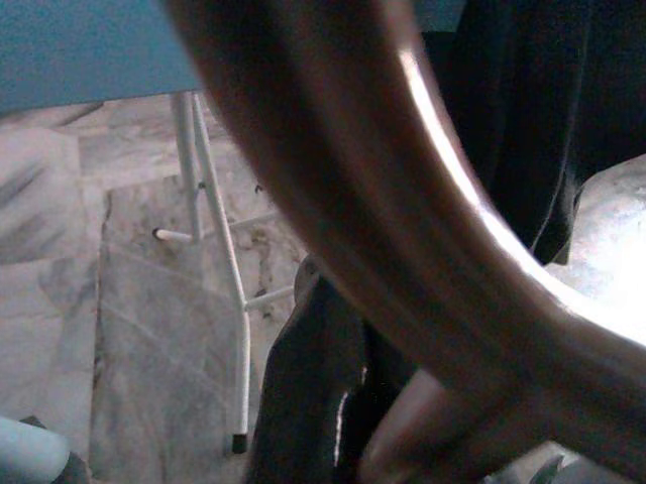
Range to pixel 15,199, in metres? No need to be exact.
It's roughly 1.14m from the lens.
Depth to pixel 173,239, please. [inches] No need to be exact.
41in, roughly.
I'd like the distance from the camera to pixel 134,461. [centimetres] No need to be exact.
71cm from the camera.
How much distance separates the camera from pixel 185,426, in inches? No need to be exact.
It's roughly 30in from the lens.
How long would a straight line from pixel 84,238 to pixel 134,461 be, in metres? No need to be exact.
Roughly 0.60m.
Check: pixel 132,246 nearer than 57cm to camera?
No
